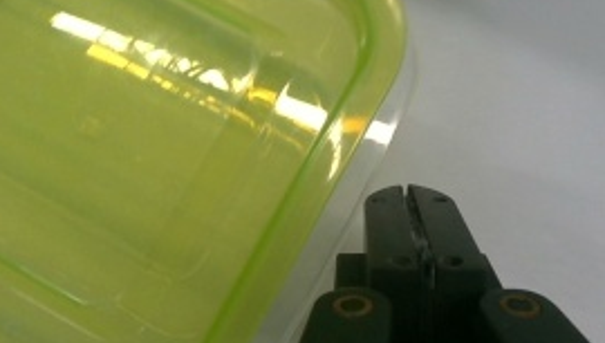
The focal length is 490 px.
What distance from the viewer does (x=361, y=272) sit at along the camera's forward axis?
0.087 metres

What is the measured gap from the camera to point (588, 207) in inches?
5.26

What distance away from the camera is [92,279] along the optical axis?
0.456 ft

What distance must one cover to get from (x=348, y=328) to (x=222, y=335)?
2.92 inches

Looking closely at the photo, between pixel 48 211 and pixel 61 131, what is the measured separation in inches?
0.92

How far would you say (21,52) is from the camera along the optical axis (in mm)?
156

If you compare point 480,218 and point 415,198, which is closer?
point 415,198

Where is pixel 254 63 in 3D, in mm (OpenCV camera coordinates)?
(-13, -31, 147)

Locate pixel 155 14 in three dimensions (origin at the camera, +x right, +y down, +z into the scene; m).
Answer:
(-0.043, -0.047, 0.154)

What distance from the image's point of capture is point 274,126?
14.2cm

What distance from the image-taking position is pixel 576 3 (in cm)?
14.5

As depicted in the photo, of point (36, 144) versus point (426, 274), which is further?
point (36, 144)

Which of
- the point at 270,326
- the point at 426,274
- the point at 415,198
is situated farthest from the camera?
the point at 270,326

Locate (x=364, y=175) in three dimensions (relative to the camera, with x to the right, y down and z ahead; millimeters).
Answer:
(17, 1, 134)

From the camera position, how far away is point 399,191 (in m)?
0.118

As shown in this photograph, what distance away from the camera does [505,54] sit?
0.475 ft

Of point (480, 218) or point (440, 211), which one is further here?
point (480, 218)

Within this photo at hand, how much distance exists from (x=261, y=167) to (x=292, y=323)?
1.74 inches

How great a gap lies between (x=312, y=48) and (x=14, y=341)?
4.51 inches

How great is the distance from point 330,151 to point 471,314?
7.2 cm

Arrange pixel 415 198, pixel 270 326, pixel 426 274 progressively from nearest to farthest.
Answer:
pixel 426 274
pixel 415 198
pixel 270 326

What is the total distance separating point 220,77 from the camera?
14.8cm
